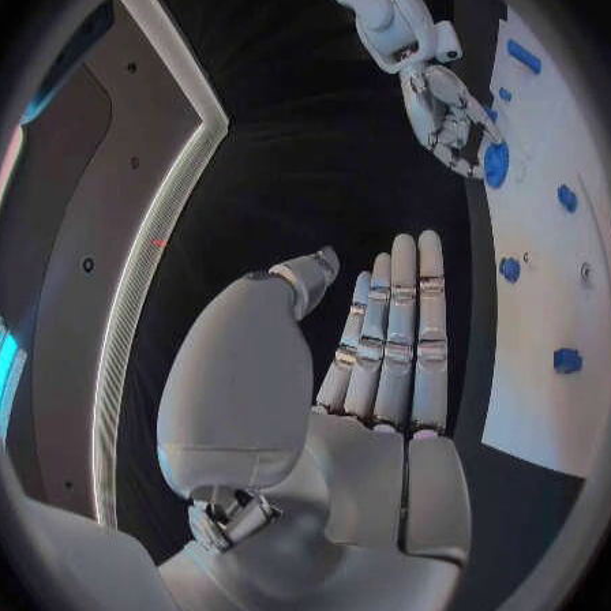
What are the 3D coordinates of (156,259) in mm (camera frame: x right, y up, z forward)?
(-1064, 264, 1052)

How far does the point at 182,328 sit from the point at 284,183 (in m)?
0.764

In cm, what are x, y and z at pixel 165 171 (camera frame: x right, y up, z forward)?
(-99.6, 77.2, 96.5)

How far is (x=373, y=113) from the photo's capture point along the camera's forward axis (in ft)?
2.459

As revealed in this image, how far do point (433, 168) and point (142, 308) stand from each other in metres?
1.813

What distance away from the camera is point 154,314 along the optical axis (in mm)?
933

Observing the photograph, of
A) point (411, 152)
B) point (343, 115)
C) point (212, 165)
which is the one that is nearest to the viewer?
point (411, 152)

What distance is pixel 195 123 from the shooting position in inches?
41.10

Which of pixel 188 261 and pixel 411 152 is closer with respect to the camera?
pixel 411 152

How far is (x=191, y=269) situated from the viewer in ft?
2.922

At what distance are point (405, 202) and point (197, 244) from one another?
104.2cm

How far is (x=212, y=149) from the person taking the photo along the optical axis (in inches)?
47.65

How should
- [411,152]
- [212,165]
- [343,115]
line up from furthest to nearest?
[212,165], [343,115], [411,152]

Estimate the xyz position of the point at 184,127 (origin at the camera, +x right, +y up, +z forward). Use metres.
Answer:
(-0.922, 1.095, 0.986)

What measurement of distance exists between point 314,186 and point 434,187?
0.499 metres

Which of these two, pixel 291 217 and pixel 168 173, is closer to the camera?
pixel 291 217

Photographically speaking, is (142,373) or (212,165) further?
(212,165)

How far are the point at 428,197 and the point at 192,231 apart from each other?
1232mm

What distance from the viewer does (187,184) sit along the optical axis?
1.126 metres

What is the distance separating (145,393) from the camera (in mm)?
811

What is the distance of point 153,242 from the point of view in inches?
39.79

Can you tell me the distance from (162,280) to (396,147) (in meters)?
1.427

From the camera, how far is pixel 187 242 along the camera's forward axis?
0.978 metres
